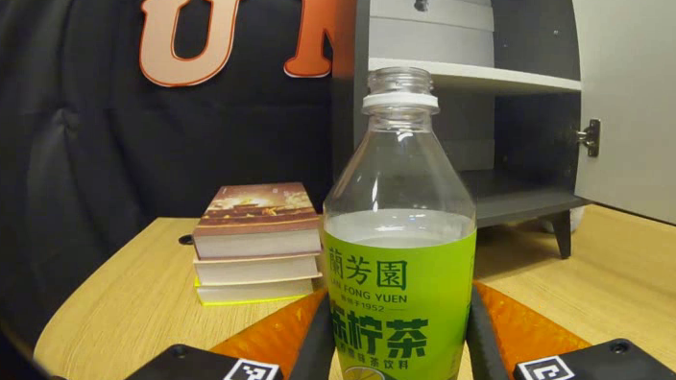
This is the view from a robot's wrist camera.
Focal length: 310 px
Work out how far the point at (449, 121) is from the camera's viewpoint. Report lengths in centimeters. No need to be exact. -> Its depth is about 59 centimeters.
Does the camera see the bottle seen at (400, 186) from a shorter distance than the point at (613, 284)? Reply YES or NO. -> YES
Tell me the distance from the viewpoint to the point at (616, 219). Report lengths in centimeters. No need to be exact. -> Estimated at 53 centimeters.
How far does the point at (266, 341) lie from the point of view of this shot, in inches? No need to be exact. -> 4 inches from the camera.
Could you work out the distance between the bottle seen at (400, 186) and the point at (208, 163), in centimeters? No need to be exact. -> ~79 centimeters
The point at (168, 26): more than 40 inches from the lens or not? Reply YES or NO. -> NO
